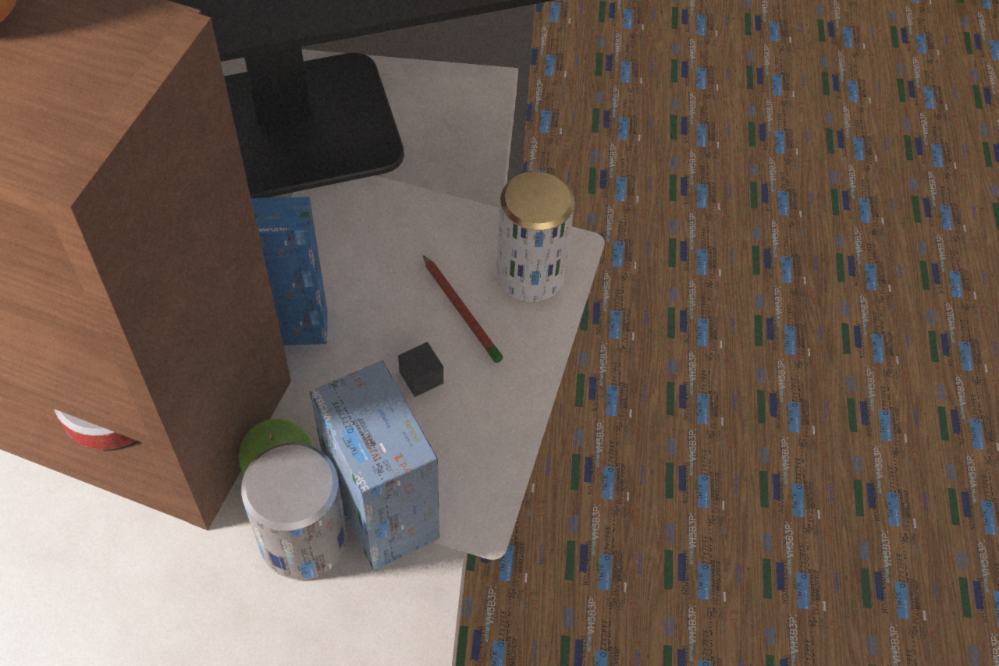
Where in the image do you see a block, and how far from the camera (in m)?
[421, 369], 1.082 m

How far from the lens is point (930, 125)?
257.9cm

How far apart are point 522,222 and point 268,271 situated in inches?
8.74

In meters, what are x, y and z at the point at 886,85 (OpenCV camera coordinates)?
(0.840, -0.538, 2.639)

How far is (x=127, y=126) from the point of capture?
68.8 cm

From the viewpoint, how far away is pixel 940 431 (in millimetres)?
2182

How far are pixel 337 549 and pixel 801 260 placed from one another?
1593mm

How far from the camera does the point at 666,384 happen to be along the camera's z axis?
221.5cm

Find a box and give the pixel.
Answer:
[379, 463]

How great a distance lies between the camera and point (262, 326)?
99.1 cm

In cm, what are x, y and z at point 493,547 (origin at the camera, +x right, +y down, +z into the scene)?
(-0.5, 18.1, 102.5)

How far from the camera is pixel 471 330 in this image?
3.726 ft

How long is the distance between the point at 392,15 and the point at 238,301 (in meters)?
0.389

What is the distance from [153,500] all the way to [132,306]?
0.308m

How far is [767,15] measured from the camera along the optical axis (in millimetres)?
2744

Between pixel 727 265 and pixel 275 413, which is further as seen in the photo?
pixel 727 265

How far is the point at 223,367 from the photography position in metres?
0.940

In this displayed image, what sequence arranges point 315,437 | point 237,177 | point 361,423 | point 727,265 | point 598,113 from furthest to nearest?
point 598,113, point 727,265, point 315,437, point 361,423, point 237,177

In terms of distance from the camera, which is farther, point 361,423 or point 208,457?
point 208,457
